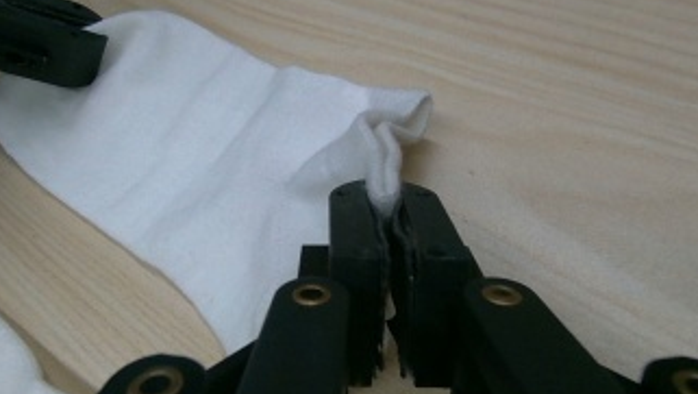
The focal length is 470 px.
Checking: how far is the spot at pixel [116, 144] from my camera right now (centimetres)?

Roughly 16.8 centimetres.

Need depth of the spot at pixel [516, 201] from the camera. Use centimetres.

Its depth is about 13.2 centimetres.

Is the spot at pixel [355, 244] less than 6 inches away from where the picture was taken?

Yes

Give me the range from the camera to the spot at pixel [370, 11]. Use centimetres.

Its depth is about 17.9 centimetres.

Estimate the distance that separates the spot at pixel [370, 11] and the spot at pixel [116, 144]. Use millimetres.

Roughly 106 millimetres in a straight line.

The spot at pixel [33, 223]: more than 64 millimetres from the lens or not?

Yes

